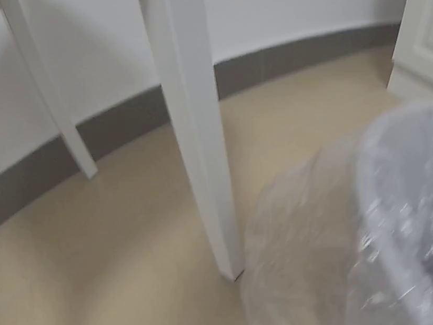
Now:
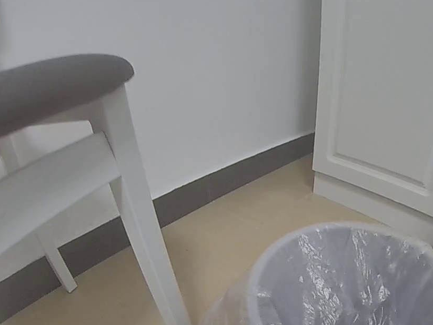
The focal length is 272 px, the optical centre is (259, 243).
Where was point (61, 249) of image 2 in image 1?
[80, 126]
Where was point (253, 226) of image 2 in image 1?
[314, 116]
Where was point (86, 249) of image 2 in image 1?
[110, 129]
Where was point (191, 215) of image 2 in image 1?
[240, 93]
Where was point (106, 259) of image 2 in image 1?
[136, 139]
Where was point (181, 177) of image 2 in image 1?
[231, 48]
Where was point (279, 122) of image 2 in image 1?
[353, 1]
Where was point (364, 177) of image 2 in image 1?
out of view
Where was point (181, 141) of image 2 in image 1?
[234, 3]
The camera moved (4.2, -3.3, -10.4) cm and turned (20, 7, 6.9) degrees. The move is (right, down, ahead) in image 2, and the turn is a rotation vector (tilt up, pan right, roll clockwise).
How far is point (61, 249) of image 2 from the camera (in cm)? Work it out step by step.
Same point in image 1: (80, 126)
Lens distortion: too large to triangulate
Depth ≈ 54.3 cm
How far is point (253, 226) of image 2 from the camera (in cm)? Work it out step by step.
Same point in image 1: (314, 116)
Lens distortion: too large to triangulate
Depth ≈ 74.5 cm
